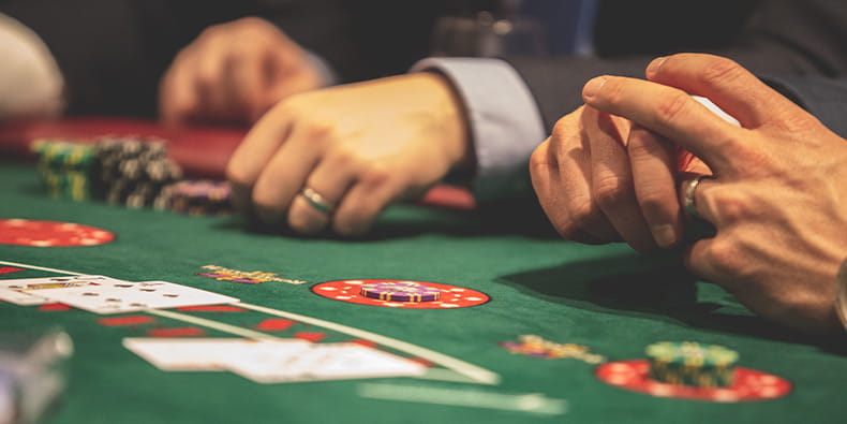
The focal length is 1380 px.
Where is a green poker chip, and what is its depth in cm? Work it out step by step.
Pixel: (692, 364)
Endpoints: (648, 360), (734, 368)
Apparent size = sqrt((734 - 648)^2 + (368 - 360)^2) = 86 px
Actual size ≈ 3.9 cm
Distance from the camera = focal length * actual size / apparent size = 1380 * 3.9 / 86 = 62.6 cm
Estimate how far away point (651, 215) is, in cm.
76.0
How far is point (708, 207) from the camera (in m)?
0.735
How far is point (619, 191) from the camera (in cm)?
77.6
